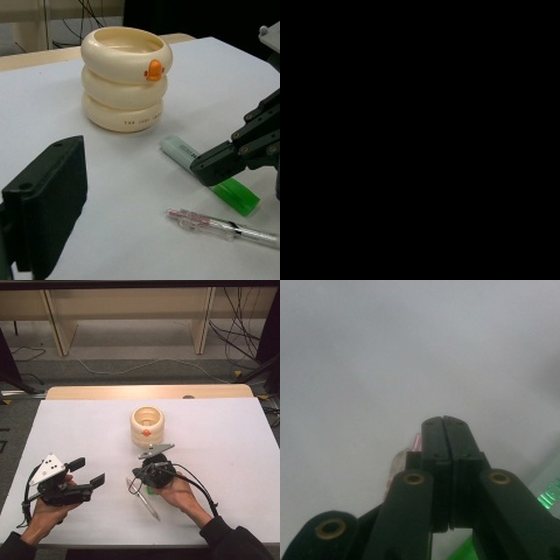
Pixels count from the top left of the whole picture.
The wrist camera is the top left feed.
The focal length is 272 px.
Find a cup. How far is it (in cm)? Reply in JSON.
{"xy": [125, 78], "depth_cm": 27.5}
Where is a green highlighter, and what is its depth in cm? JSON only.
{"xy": [180, 153], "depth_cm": 29.6}
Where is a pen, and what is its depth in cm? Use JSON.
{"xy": [243, 231], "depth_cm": 23.7}
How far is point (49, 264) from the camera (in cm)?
6.9
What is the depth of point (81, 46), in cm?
29.0
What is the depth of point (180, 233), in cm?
23.3
